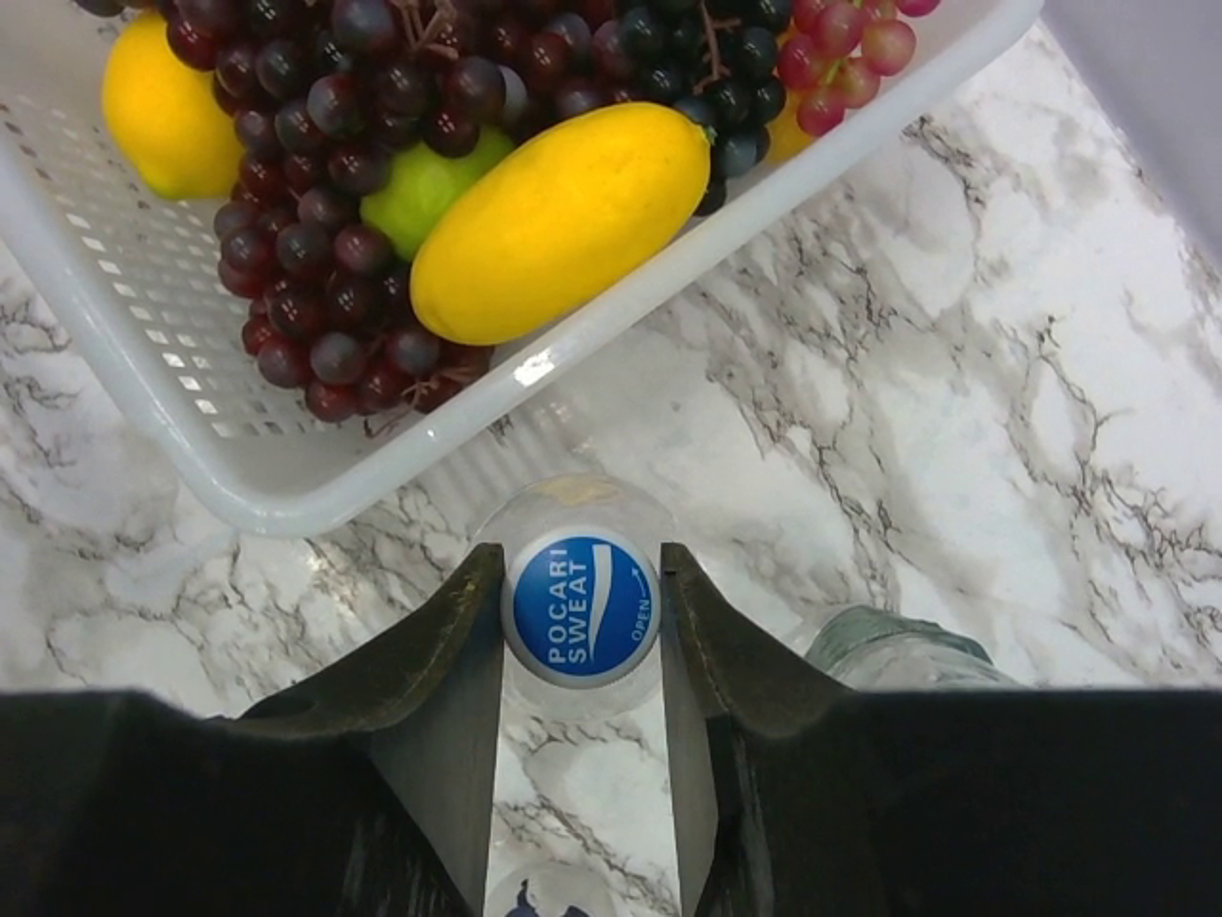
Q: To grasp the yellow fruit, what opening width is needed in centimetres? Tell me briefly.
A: Around 5.3 cm across.
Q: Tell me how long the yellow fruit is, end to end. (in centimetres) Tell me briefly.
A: I make the yellow fruit about 11.6 cm.
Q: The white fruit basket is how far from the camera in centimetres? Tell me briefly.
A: Depth: 25.2 cm.
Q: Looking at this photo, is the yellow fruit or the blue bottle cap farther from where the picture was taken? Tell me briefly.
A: The yellow fruit is the farther one.
